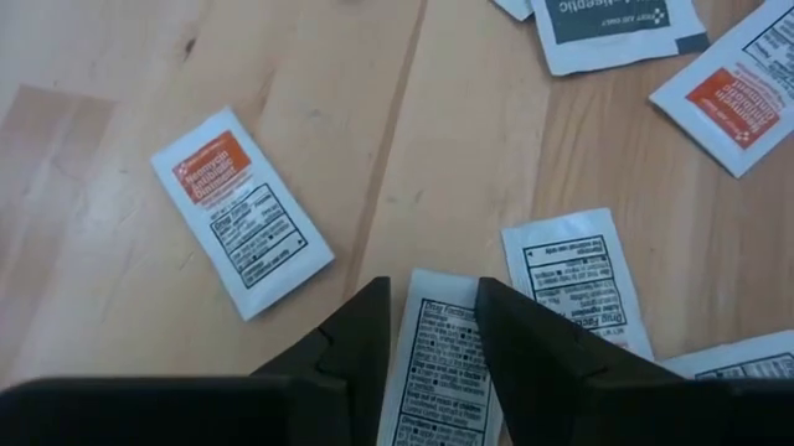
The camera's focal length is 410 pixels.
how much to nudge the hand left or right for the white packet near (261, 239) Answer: 5.1 cm to the left
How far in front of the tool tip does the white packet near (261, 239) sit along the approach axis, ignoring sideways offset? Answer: 1.3 cm
